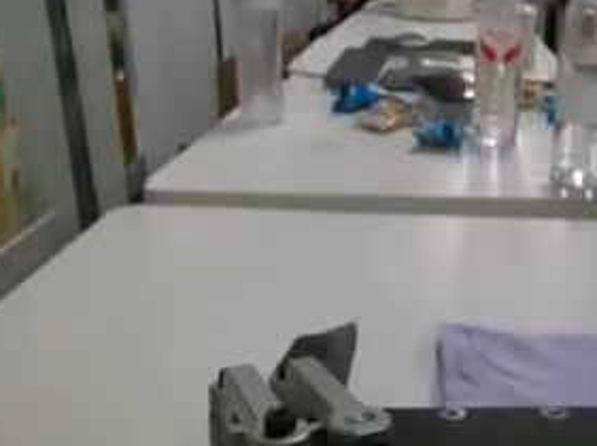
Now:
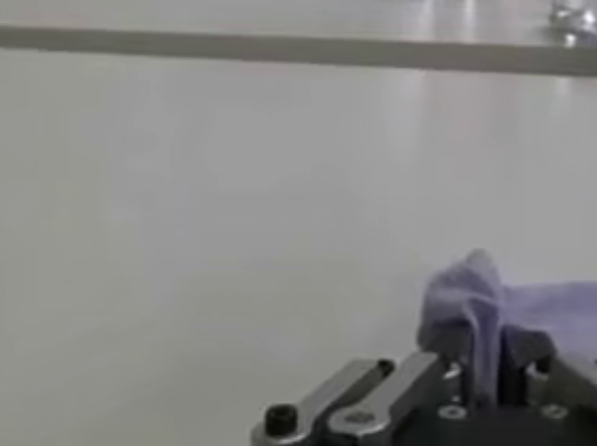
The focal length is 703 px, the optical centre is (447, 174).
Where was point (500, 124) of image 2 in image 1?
[512, 252]
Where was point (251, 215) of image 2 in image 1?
[370, 306]
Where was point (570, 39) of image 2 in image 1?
[563, 192]
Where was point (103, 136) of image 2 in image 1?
[275, 262]
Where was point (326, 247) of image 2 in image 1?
[413, 322]
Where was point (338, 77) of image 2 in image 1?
[409, 223]
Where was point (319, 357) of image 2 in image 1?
[416, 372]
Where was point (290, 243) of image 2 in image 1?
[393, 320]
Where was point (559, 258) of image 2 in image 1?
[543, 327]
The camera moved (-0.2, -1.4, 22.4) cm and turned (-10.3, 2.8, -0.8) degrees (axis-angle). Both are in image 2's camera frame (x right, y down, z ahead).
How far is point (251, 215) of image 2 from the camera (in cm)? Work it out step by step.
In image 1: (370, 306)
Lens distortion: small
Without the rotation = (370, 306) rotated by (10.3, -2.8, 0.8) degrees = (336, 177)
Shift in x = 336 - 251 = 85 px
Pixels from centre = 336 - 447 = -111 px
Depth = (focal length * move right - pixels from centre * move ahead) / shift = (703 * (-0.2) - (-111) * 22.4) / 85 = (-140.6 - (-2486.4)) / 85 = 2345.8 / 85 = 27.6 cm
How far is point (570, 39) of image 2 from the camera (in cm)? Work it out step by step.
In image 1: (563, 192)
Lens distortion: small
Without the rotation = (563, 192) rotated by (10.3, -2.8, 0.8) degrees = (530, 66)
Shift in x = 530 - 570 = -40 px
Pixels from centre = 530 - 447 = 83 px
Depth = (focal length * move right - pixels from centre * move ahead) / shift = (703 * (-0.2) - 83 * 22.4) / (-40) = (-140.6 - 1859.2) / (-40) = -1999.8 / (-40) = 50.0 cm
